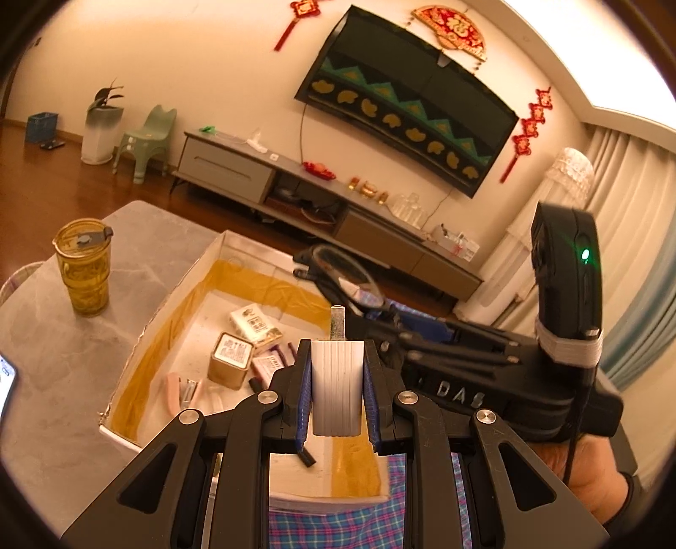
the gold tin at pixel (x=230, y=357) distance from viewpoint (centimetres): 27.8
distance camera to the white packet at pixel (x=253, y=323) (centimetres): 36.7
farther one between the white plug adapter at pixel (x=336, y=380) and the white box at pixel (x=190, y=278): white box
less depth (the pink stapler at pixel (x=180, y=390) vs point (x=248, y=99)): pink stapler at pixel (x=180, y=390)
